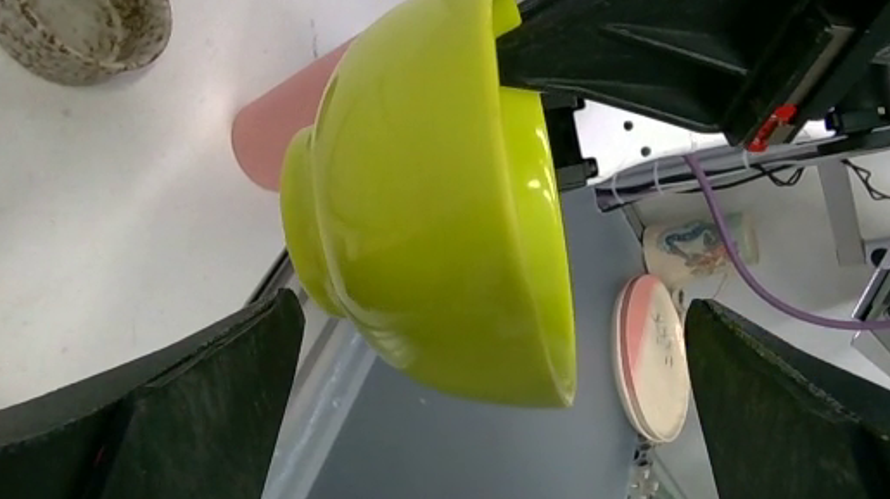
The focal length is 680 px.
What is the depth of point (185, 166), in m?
0.383
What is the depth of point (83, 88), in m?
0.342
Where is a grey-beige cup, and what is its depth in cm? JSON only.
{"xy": [76, 7], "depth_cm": 33.8}
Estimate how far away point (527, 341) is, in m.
0.129
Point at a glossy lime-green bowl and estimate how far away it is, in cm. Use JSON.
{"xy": [422, 216], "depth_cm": 12.7}
